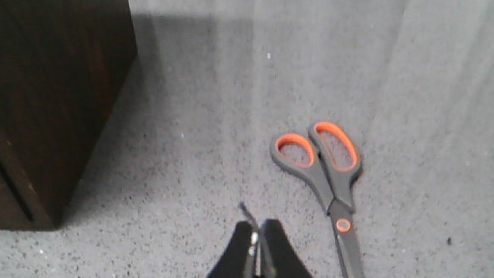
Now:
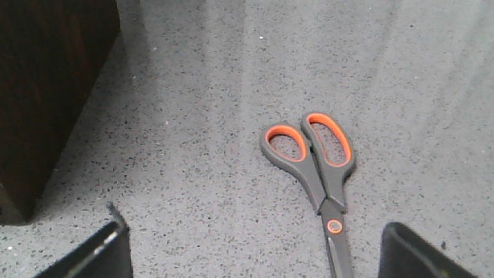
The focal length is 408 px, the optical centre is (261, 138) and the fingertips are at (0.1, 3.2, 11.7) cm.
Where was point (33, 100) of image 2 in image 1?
[61, 117]
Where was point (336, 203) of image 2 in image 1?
[344, 204]
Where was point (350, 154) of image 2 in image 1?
[356, 158]
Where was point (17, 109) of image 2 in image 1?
[48, 124]
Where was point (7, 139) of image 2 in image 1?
[39, 151]
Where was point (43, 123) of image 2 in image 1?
[70, 137]
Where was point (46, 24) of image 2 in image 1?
[73, 50]
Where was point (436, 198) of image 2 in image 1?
[441, 197]
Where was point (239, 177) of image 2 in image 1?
[251, 183]
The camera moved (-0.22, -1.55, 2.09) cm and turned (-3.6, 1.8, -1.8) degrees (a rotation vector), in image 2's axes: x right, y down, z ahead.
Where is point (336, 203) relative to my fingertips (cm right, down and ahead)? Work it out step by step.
In image 1: (344, 204)
Lens distortion: small
With the camera's turn undone = (344, 204) rotated by (3.6, -1.8, 1.8) degrees = (328, 180)
Disparity in y = 180 - 203 = -23 px
Pixels from centre = 180 - 138 = 42 px
Depth = (focal length * move down - pixels from centre * move ahead) / disparity = (408 * (-1.55) - 42 * 2.09) / (-23) = (-632.4 - 87.78) / (-23) = -720.18 / (-23) = 31.3 cm
Right of the camera = (x - centre x) * depth / focal length = (336 - 261) * 31.3 / 408 = 5.8 cm
Down from the camera = (y - centre y) * depth / focal length = (203 - 138) * 31.3 / 408 = 5.0 cm
From the fingertips = (right, down, depth) - fingertips = (5.8, 5.0, 31.3) - (0.1, 3.2, 11.7) = (5.7, 1.8, 19.6) cm
Between the fingers? no
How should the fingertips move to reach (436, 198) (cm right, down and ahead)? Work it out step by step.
In image 1: (441, 197)
Lens distortion: small
With the camera's turn undone = (441, 197) rotated by (3.6, -1.8, 1.8) degrees = (423, 176)
Disparity in y = 176 - 198 = -22 px
Pixels from centre = 176 - 138 = 38 px
Depth = (focal length * move down - pixels from centre * move ahead) / disparity = (408 * (-1.55) - 38 * 2.09) / (-22) = (-632.4 - 79.42) / (-22) = -711.82 / (-22) = 32.4 cm
Right of the camera ~ 13.7 cm
Down from the camera ~ 4.7 cm
From the fingertips = (right, down, depth) - fingertips = (13.7, 4.7, 32.4) - (0.1, 3.2, 11.7) = (13.6, 1.5, 20.7) cm
Between the fingers? no
